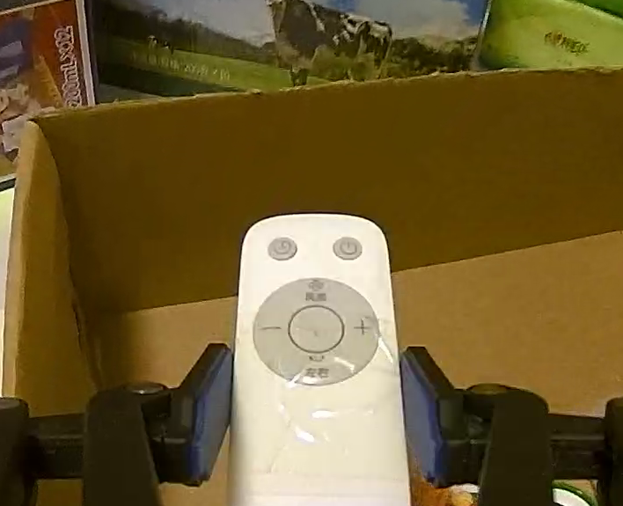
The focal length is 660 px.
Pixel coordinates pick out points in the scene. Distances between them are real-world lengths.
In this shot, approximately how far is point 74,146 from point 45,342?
3.28 inches

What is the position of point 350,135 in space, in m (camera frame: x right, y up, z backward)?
(0.016, 0.048, -0.269)

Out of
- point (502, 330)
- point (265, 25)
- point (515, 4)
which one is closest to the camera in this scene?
point (502, 330)

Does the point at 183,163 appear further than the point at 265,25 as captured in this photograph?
No

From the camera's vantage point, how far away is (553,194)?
1.116ft

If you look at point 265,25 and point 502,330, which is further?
point 265,25

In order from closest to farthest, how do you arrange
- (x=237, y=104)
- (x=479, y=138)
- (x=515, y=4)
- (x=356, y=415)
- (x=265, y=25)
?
1. (x=356, y=415)
2. (x=237, y=104)
3. (x=479, y=138)
4. (x=265, y=25)
5. (x=515, y=4)

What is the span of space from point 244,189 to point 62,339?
10.1 centimetres

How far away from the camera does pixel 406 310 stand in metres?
0.342

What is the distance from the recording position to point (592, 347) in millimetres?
335

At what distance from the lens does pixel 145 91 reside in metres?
0.442

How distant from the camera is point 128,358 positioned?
308 mm

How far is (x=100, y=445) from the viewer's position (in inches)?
3.34

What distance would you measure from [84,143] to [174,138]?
0.114 feet

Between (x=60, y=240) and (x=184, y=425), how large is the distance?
0.148 meters

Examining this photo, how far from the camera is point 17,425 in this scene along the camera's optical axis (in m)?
0.089

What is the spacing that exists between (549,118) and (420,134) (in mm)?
67

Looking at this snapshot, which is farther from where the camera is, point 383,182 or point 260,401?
point 383,182

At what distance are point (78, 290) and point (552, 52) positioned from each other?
0.380m

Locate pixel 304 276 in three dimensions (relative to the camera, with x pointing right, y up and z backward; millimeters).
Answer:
(-2, -6, -163)

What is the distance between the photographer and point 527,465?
7.9 centimetres

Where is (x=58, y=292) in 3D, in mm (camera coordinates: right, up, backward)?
(-89, -15, -219)

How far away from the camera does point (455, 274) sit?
360 mm
